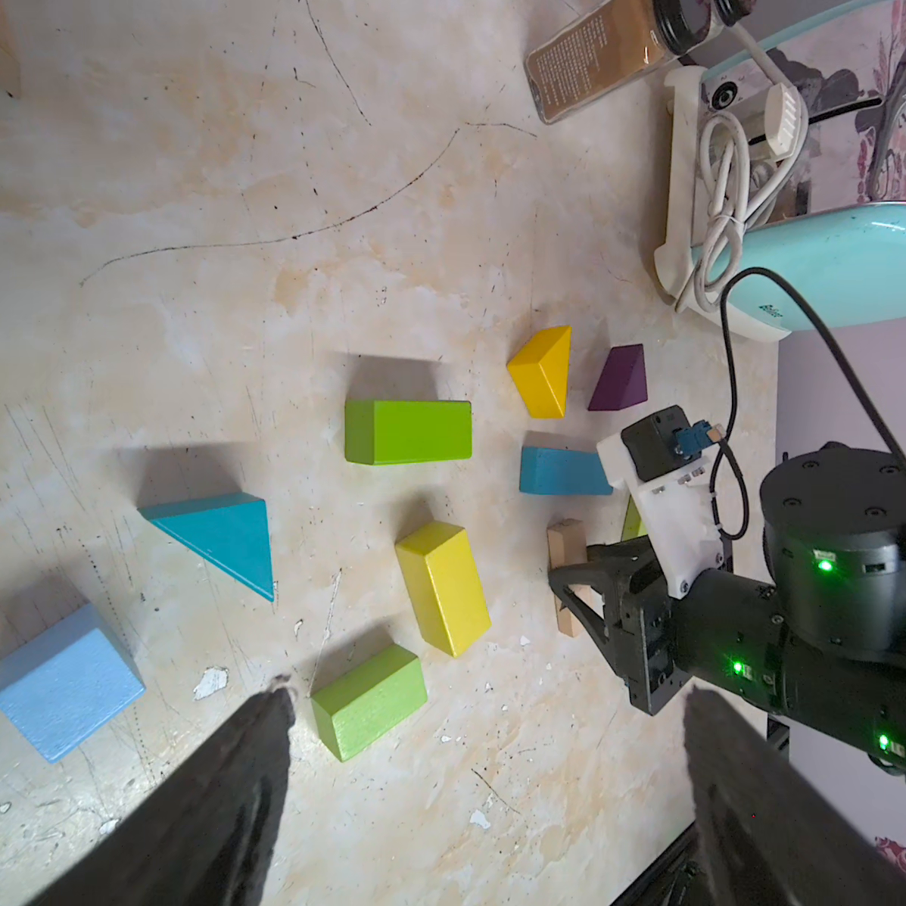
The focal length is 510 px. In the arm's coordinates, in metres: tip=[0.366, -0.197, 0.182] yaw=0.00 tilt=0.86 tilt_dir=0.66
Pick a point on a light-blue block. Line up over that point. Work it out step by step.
Light-blue block: pixel (66, 683)
Where the gripper would land: (240, 580)
Gap right in the picture ≈ -0.053 m
Gap up in the picture ≈ -0.022 m
Picture right, in the arm's axes = (cos(yaw), sin(yaw)) = (cos(0.00), sin(0.00)) = (1.000, 0.000)
Picture up, in the arm's axes = (-sin(yaw), cos(yaw)) = (0.000, 1.000)
Move = gap right × picture right + gap up × picture up = -0.053 × (1.000, 0.000) + (-0.022) × (0.000, 1.000) = (-0.053, -0.022) m
Goal = tip + move = (0.366, -0.197) + (-0.053, -0.022) = (0.313, -0.219) m
Length of the move = √((-0.053)² + (-0.022)²) = 0.057 m
Lined up before moving (within 0.02 m)? 0.057 ≥ 0.02, so no
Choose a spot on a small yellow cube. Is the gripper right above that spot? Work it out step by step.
Small yellow cube: pixel (434, 553)
Where the gripper would land: (240, 580)
Gap right in the picture ≈ 0.095 m
Gap up in the picture ≈ -0.004 m
Picture right, in the arm's axes = (cos(yaw), sin(yaw)) = (cos(0.00), sin(0.00)) = (1.000, 0.000)
Picture up, in the arm's axes = (-sin(yaw), cos(yaw)) = (0.000, 1.000)
Move = gap right × picture right + gap up × picture up = 0.095 × (1.000, 0.000) + (-0.004) × (0.000, 1.000) = (0.095, -0.004) m
Goal = tip + move = (0.366, -0.197) + (0.095, -0.004) = (0.461, -0.201) m
Length of the move = √(0.095² + (-0.004)²) = 0.095 m
Lined up (within 0.02 m)? 0.095 ≥ 0.02, so no
